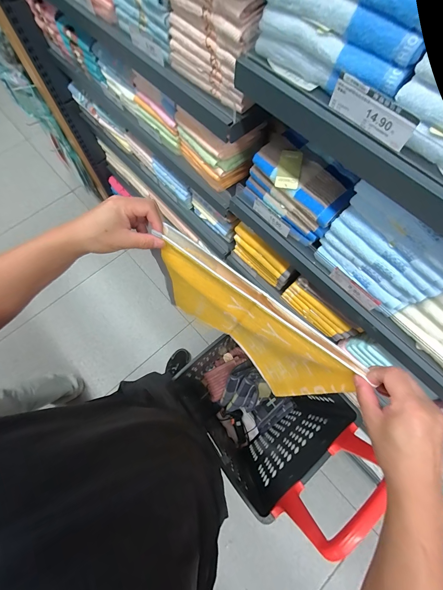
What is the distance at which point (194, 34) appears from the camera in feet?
1.409

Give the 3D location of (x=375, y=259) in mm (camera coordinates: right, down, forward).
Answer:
(252, -59, 448)

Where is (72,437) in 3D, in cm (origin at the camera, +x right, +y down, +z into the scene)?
(-15.7, 15.1, 29.0)

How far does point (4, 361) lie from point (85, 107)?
1.409 meters

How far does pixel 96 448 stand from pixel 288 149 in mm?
547

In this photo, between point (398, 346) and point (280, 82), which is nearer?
point (280, 82)

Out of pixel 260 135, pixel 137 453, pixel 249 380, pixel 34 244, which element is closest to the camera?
pixel 137 453

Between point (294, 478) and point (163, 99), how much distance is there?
1.036m

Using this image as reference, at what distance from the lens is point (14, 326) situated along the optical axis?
63.89 inches

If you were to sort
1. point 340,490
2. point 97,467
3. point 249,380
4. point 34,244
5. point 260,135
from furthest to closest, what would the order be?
point 340,490
point 249,380
point 260,135
point 34,244
point 97,467

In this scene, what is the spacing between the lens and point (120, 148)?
111.4 cm

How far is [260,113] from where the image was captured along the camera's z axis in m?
0.494

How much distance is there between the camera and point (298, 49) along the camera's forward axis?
327 millimetres

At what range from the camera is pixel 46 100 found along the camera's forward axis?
1.286m

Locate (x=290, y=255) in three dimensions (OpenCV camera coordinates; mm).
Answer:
(167, -94, 655)

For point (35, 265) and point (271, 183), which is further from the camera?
point (271, 183)

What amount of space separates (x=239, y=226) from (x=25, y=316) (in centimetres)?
152.8

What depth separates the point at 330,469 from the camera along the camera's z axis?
134.8 centimetres

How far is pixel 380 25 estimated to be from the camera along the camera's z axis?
0.262 metres

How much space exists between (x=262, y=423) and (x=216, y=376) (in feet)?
1.002

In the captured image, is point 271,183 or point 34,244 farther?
point 271,183

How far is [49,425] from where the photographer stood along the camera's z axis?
295 millimetres

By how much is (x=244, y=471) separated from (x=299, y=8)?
1.468m
